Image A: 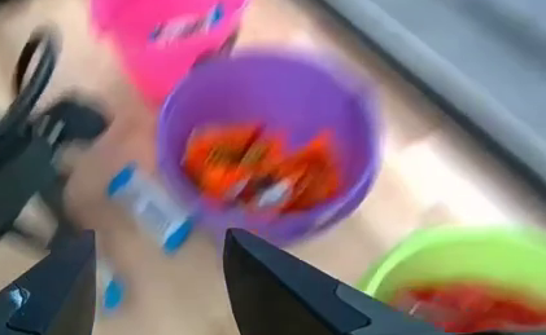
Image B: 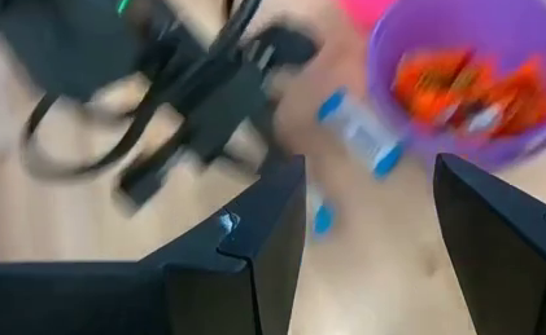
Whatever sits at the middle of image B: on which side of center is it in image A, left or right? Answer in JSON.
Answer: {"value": "left"}
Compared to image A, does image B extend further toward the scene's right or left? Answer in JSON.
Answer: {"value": "left"}
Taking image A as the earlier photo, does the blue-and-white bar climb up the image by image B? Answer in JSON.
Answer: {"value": "yes"}
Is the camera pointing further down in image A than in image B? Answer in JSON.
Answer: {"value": "no"}
